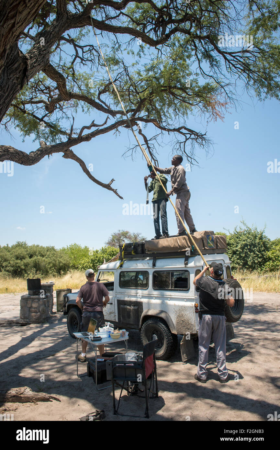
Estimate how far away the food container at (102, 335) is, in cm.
533.2
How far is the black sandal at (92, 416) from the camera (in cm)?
361.9
